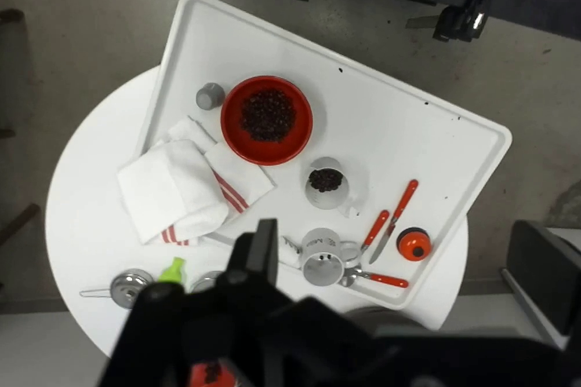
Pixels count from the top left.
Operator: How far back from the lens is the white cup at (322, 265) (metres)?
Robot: 0.863 m
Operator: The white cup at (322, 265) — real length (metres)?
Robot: 0.121 m
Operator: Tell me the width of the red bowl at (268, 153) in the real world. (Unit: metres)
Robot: 0.167 m
